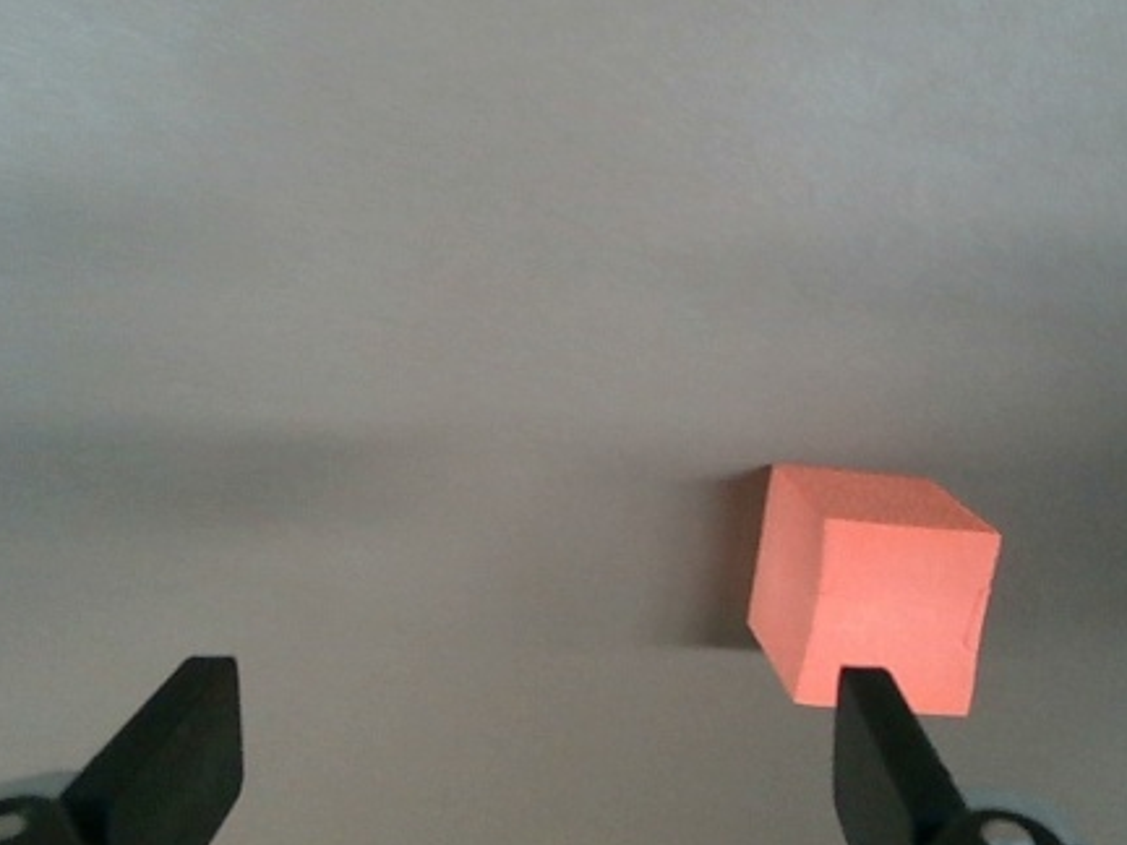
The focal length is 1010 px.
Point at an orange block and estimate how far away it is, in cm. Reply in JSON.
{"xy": [875, 564], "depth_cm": 30.8}
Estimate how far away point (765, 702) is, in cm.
37.8
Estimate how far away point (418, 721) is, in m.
0.369
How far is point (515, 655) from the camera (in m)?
0.367
